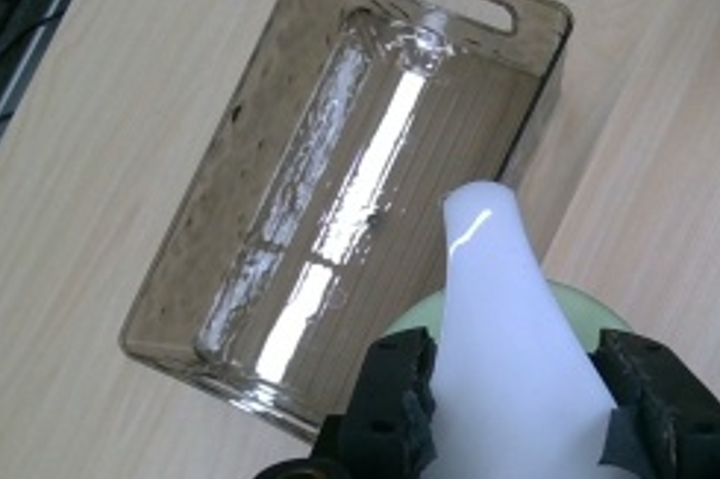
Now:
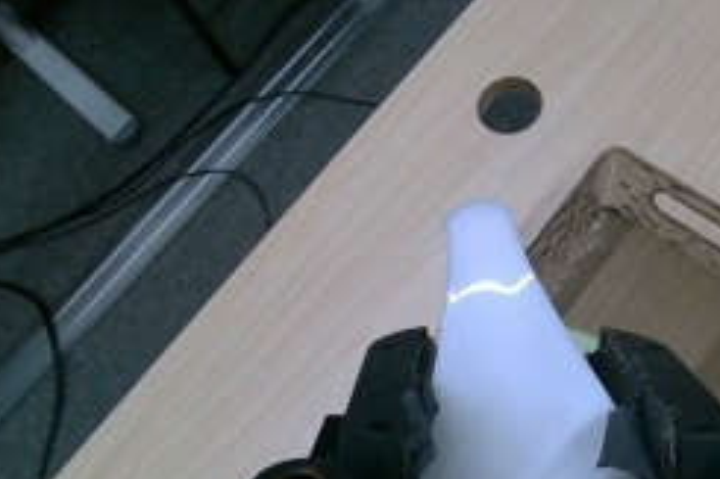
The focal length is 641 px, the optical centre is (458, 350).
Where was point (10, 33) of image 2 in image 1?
out of view
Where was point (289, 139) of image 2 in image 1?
hidden
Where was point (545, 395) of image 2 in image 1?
moved
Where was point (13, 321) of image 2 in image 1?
out of view
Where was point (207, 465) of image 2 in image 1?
[10, 377]
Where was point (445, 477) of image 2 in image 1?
moved
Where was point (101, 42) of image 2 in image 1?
out of view
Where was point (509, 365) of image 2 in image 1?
moved
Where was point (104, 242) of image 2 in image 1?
out of view
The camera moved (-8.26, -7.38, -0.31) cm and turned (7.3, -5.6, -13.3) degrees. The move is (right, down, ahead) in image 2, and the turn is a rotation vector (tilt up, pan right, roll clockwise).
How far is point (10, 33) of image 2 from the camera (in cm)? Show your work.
Same point in image 1: out of view, so can't triangulate
Depth ≈ 134.0 cm
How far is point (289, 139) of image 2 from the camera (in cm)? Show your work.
Same point in image 1: hidden, so can't triangulate
Depth ≈ 124.5 cm
